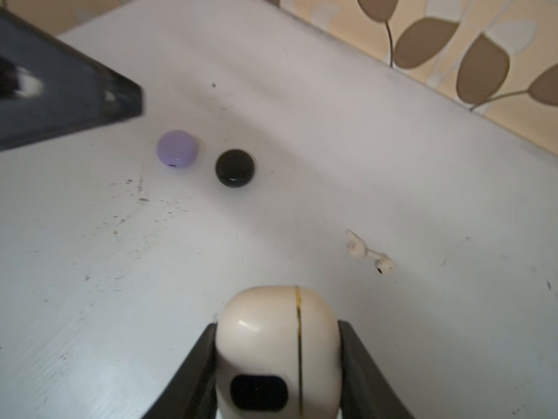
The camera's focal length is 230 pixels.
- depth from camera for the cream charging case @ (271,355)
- 79 millimetres
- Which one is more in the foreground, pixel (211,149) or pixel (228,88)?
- Pixel (211,149)
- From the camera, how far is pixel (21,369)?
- 208 millimetres
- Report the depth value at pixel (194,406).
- 66 millimetres
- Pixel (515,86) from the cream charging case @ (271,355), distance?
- 526 millimetres
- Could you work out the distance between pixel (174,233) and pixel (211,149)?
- 119 millimetres
